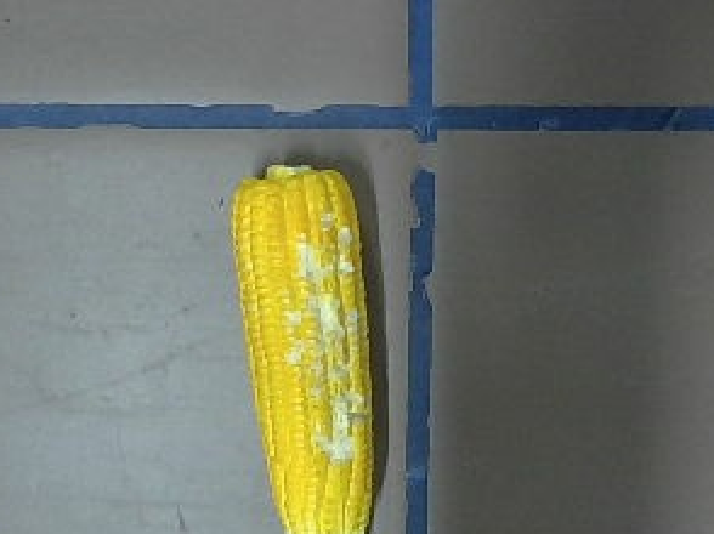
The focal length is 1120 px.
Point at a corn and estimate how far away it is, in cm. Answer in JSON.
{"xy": [297, 217], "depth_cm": 45.0}
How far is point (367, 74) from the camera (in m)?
0.471
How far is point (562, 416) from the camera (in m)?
0.493
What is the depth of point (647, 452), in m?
0.494
